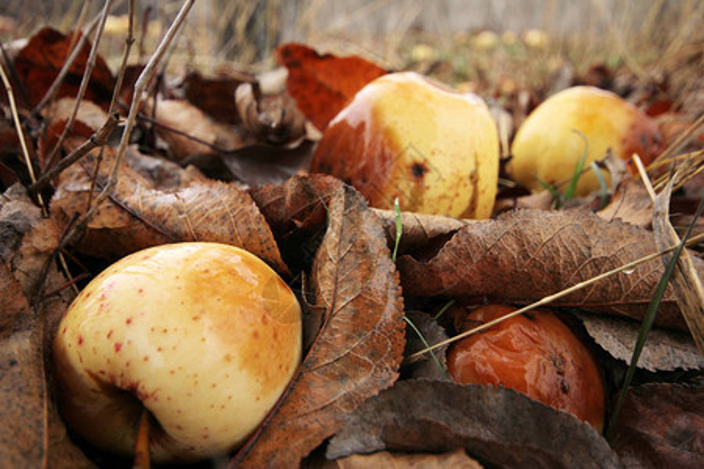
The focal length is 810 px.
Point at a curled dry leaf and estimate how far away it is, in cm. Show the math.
Location: (161, 214)
Edge pixels: (55, 196), (271, 233)
Span in the image = √((271 - 55)² + (233 - 196)²) = 219 px
Real span ≈ 6.8 cm
Distance from the camera = focal length × real span / span in the image = 810 × 6.8 / 219 = 25.2 cm
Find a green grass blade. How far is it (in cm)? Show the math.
Location: (576, 171)
Edge pixels: (567, 200), (585, 136)
Span in the image = √((585 - 567)² + (200 - 136)²) = 66 px
Real span ≈ 2.9 cm
Distance from the camera = focal length × real span / span in the image = 810 × 2.9 / 66 = 35.6 cm
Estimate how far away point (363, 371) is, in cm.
22.1
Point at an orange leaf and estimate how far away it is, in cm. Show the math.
Location: (324, 80)
Edge pixels: (277, 60), (384, 74)
Span in the image = √((384 - 277)² + (74 - 60)²) = 108 px
Real span ≈ 5.0 cm
Distance from the camera = focal length × real span / span in the image = 810 × 5.0 / 108 = 37.5 cm
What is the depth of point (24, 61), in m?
0.347
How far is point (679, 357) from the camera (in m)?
0.242
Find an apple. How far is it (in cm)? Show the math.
Location: (176, 349)
Edge pixels: (60, 396), (298, 305)
Span in the image = √((298 - 60)² + (396 - 305)²) = 255 px
Real span ≈ 6.6 cm
Distance from the camera = focal length × real span / span in the image = 810 × 6.6 / 255 = 21.0 cm
